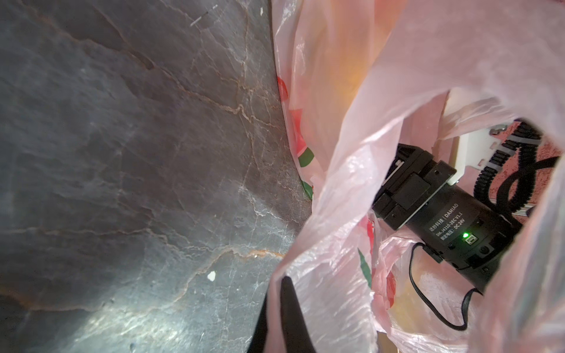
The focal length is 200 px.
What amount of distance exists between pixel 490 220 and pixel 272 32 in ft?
0.727

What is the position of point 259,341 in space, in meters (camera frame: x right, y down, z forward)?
(-0.006, 0.048, 0.061)

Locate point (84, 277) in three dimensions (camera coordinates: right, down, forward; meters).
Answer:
(-0.088, 0.043, 0.089)

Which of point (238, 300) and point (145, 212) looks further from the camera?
point (238, 300)

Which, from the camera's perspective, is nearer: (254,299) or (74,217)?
(74,217)

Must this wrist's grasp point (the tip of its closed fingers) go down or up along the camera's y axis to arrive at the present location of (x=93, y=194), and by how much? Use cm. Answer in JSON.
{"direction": "up", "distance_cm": 4.3}

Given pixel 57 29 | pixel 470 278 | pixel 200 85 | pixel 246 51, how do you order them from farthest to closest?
pixel 470 278 > pixel 246 51 > pixel 200 85 > pixel 57 29

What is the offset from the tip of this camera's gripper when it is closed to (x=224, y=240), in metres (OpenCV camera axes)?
(-0.038, -0.008, 0.045)

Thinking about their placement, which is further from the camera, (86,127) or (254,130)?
(254,130)

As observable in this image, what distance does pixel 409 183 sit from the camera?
169 mm

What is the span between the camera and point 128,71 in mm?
95

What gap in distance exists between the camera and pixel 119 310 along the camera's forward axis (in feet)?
0.325

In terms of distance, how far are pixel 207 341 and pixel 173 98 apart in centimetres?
14.9

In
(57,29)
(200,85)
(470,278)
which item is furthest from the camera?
(470,278)

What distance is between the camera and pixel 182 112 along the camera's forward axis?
0.114 metres

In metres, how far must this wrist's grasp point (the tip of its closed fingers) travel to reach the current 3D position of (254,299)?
0.085

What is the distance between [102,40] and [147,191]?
0.218ft

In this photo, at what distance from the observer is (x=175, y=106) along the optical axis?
111 millimetres

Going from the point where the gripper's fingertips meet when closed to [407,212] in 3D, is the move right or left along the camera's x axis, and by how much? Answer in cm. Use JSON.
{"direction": "right", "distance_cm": 10.8}

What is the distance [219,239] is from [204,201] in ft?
0.091

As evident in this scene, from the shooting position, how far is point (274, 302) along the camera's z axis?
7.7cm

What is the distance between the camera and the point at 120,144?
0.312 ft

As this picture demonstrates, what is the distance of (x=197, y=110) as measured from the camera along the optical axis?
12.0 centimetres

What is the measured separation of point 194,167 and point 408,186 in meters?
0.171

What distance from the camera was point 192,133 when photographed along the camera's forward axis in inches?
4.67

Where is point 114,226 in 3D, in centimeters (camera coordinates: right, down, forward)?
(-8.0, 2.3, 9.5)

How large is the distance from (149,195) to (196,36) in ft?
0.291
